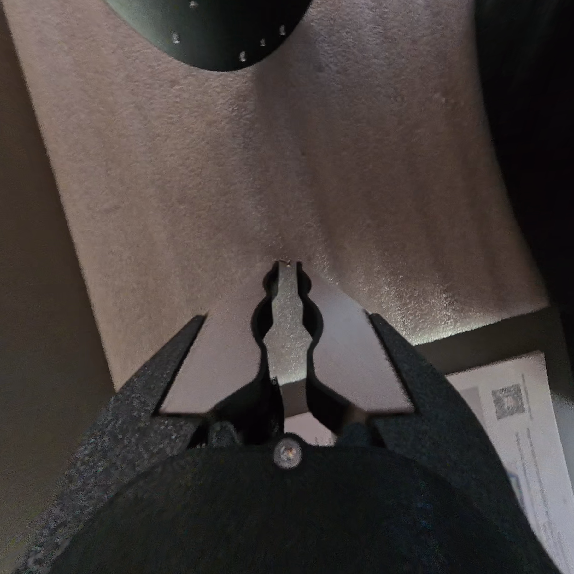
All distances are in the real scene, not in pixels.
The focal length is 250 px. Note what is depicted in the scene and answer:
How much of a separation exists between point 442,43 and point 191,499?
257mm

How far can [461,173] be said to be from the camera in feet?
0.538

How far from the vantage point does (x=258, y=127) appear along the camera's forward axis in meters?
0.158

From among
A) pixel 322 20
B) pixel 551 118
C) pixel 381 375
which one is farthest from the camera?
pixel 322 20

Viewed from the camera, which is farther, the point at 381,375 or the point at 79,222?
the point at 79,222

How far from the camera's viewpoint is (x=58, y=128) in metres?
0.154

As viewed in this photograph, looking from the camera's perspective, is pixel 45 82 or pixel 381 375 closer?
pixel 381 375

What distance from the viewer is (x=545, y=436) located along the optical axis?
0.168 m

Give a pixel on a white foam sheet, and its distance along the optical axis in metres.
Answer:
[218,166], 0.157 metres

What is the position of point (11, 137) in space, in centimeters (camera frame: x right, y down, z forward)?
(-16.2, -8.9, 15.4)

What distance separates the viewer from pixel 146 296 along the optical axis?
15.6 centimetres

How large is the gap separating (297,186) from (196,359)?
0.123 m

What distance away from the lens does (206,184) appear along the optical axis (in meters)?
0.157

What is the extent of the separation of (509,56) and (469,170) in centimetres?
6.6

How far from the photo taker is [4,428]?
0.504 ft

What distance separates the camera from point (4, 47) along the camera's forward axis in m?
0.153

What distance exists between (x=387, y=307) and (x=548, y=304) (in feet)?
0.370

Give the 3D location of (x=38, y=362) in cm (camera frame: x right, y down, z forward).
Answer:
(-14.8, 4.5, 15.5)
